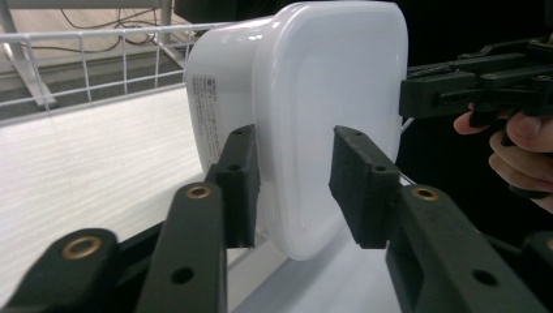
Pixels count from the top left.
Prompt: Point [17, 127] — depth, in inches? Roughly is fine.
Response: 7 in

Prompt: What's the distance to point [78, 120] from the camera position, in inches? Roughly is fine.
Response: 7 in

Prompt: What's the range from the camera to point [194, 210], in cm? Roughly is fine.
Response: 7 cm

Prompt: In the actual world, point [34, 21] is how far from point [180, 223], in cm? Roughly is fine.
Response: 217 cm

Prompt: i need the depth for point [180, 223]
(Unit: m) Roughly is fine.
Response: 0.06 m

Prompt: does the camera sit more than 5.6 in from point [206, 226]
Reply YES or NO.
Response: NO

